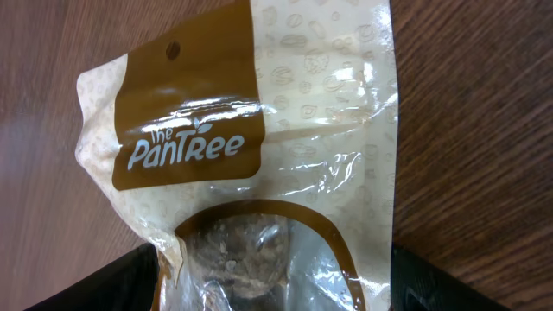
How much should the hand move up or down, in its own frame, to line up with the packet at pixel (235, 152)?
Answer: 3.3 centimetres up.
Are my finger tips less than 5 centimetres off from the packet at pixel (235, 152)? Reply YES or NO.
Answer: YES.
